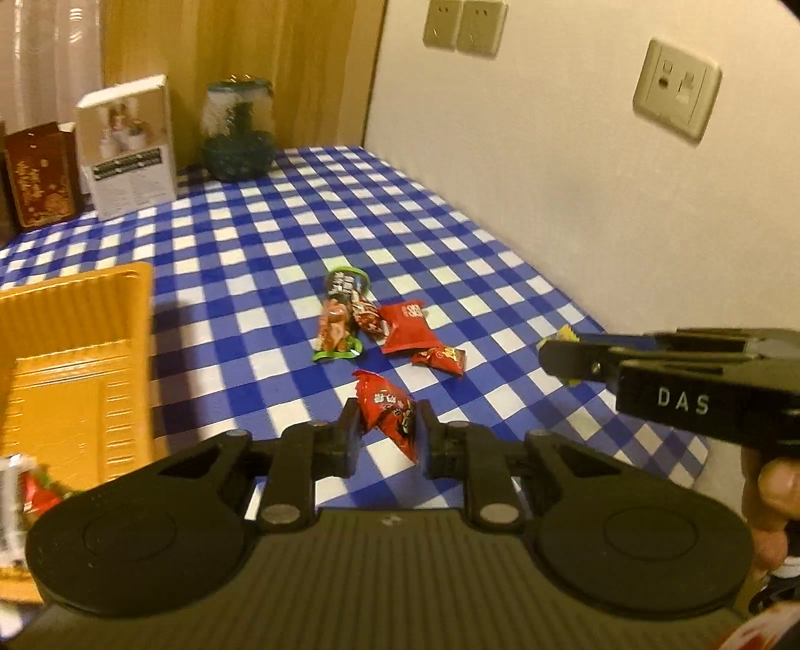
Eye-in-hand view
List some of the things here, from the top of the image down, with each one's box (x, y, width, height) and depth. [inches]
- white box: [76, 74, 101, 146], 15.1 in
- glass jar: [202, 77, 74, 105], 19.9 in
- green snack packet: [312, 266, 58, 95], 12.5 in

